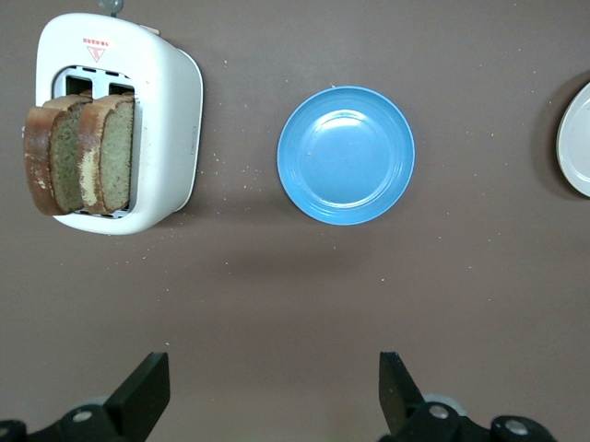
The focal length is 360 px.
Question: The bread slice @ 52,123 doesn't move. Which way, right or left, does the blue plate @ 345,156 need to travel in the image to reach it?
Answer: Left.

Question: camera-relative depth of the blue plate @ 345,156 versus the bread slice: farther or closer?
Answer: Farther.

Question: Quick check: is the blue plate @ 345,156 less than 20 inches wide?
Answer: Yes.

